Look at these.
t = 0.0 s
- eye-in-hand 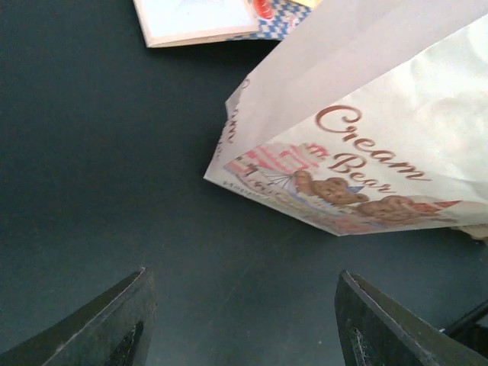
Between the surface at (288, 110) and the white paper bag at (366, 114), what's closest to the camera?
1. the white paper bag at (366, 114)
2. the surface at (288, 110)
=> 1
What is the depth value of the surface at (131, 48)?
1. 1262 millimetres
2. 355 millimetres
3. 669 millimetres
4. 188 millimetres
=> 2
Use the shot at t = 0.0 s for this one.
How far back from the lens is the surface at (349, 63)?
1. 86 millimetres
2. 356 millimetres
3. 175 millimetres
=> 3
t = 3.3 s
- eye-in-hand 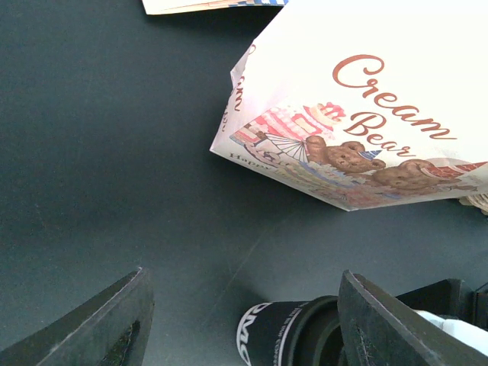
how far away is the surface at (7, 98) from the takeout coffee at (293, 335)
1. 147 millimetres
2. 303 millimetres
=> 2
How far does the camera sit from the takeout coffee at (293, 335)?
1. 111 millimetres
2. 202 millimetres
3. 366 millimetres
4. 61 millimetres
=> 2
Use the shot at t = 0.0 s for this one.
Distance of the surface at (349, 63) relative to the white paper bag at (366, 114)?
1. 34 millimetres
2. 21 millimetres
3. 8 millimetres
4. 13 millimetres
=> 1
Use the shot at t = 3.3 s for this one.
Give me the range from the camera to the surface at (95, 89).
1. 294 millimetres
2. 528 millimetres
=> 1
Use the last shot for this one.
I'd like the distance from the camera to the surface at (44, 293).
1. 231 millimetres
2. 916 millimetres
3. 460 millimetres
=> 1
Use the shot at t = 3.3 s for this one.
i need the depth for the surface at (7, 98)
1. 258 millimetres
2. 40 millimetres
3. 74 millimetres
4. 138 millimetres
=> 1
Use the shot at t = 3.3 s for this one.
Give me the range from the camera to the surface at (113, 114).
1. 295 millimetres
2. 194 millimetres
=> 1
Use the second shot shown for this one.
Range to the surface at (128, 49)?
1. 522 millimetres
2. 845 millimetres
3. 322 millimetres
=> 3
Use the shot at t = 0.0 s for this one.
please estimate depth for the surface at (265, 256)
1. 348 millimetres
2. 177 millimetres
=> 1
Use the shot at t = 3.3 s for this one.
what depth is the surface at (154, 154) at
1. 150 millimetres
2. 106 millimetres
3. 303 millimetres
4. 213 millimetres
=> 3
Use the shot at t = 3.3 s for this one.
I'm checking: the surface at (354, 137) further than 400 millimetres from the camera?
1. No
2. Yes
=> 1
